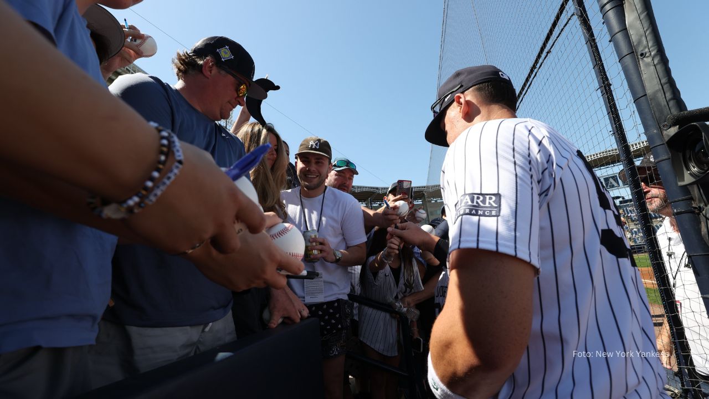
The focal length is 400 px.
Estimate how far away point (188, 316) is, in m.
0.708
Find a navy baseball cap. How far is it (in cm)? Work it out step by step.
Pixel: (453, 90)
Edge pixels: (425, 136), (486, 65)
Span in pixels = √((486 - 425)² + (136 - 65)²) = 94 px
True span ≈ 18.9 cm
Depth = focal length × true span / span in pixels = 400 × 18.9 / 94 = 80.4 cm
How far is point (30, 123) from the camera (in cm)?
26.9
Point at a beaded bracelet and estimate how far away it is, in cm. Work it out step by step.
Pixel: (149, 183)
Edge pixels: (108, 218), (179, 143)
Span in pixels = √((179 - 108)² + (218 - 143)²) = 103 px
True span ≈ 7.9 cm
Depth = focal length × true span / span in pixels = 400 × 7.9 / 103 = 30.7 cm
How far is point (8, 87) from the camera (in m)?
0.261
